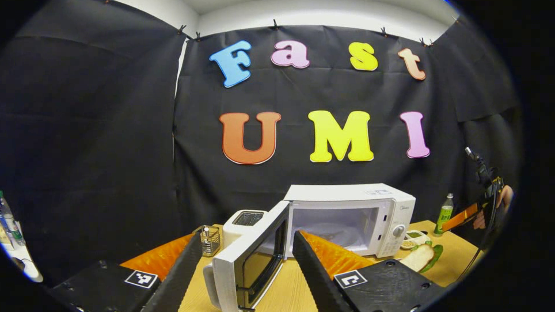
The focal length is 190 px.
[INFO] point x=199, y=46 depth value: 36.8 inches
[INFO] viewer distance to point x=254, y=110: 36.0 inches
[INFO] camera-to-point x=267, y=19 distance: 37.8 inches
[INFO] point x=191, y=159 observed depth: 33.7 inches
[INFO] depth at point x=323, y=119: 35.3 inches
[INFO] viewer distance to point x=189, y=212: 34.0 inches
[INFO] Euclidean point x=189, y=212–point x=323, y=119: 35.2 inches
